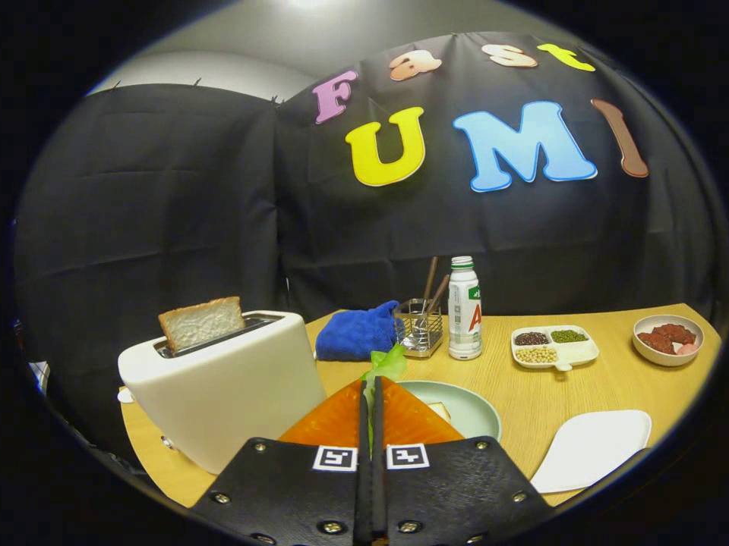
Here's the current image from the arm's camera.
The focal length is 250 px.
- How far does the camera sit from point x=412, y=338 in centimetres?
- 45.5 cm
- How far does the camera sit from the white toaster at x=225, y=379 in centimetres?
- 17.2 cm
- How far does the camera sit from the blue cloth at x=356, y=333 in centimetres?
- 48.3 cm
